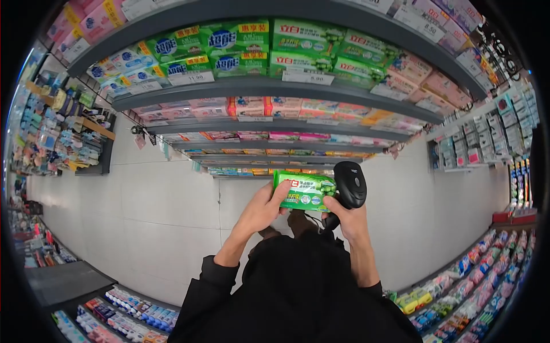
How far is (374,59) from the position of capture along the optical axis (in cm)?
24.4

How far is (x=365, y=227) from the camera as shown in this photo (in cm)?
30.7

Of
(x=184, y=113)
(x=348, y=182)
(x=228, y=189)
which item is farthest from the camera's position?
(x=228, y=189)

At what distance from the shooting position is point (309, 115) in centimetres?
48.6

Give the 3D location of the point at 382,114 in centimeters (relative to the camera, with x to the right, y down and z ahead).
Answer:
(30.9, -15.6, 42.8)

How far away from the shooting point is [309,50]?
0.808 feet

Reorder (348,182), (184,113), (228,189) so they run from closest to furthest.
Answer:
(348,182), (184,113), (228,189)

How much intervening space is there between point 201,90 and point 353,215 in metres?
0.44

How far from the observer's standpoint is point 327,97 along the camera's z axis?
1.328 feet

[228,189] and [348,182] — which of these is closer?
[348,182]

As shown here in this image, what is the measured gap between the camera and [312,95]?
1.313 ft

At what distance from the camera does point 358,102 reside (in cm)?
39.8

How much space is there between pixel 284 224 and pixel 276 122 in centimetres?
100.2

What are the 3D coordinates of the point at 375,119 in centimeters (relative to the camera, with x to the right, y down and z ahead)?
(30.9, -15.4, 47.5)

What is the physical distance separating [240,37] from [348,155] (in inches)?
32.16

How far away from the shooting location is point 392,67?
264 mm

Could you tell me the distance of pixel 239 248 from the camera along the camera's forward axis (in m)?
0.33

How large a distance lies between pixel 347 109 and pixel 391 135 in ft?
0.92

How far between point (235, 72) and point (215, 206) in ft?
4.36

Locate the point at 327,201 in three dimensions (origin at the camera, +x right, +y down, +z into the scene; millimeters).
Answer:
(96, 61, 316)

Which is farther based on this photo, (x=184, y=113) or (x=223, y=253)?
(x=184, y=113)

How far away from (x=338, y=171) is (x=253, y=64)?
26.0 centimetres

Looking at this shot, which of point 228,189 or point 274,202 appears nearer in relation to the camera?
point 274,202
